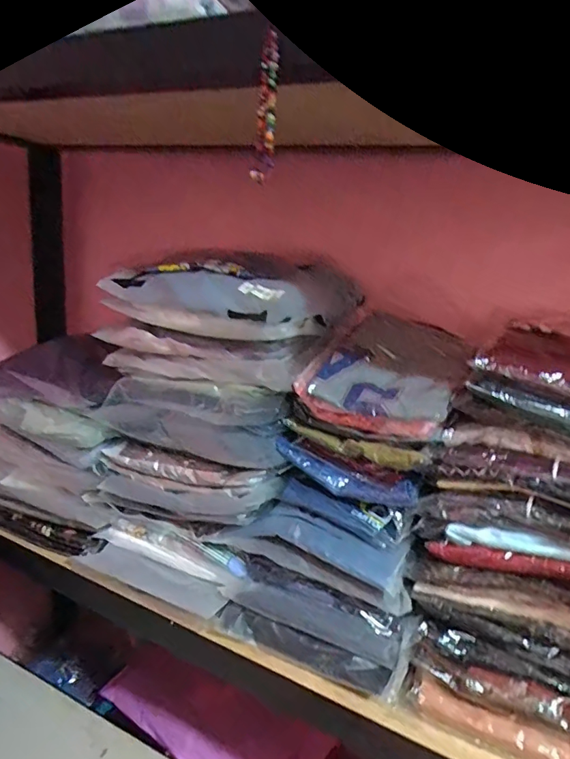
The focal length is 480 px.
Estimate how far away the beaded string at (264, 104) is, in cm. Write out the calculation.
Edge pixels: (274, 28), (259, 184)
True size ≈ 13.9 cm
Size in the image = √((274 − 259)² + (184 − 28)²) = 157 px
Depth = focal length × true size / size in the image = 480 × 13.9 / 157 = 42.5 cm
